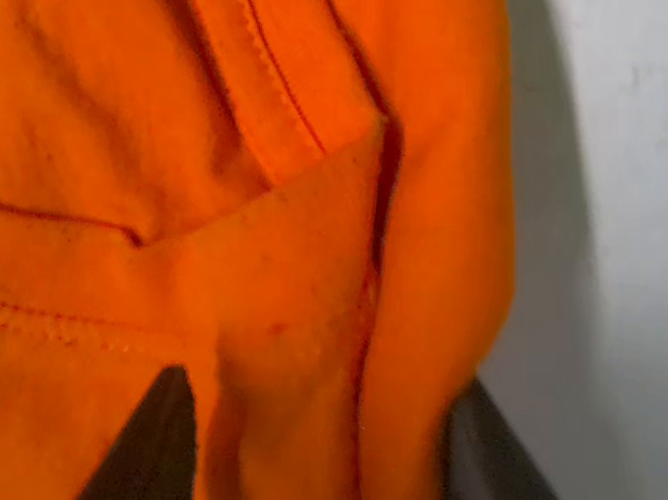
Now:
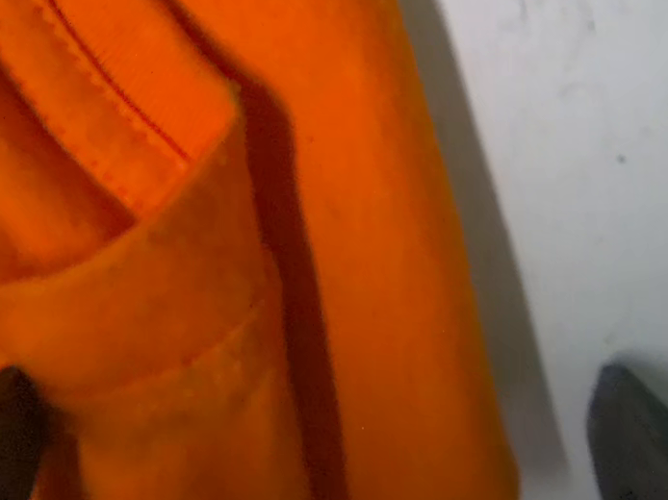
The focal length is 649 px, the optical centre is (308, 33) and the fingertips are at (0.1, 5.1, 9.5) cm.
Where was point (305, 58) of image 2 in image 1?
[437, 101]
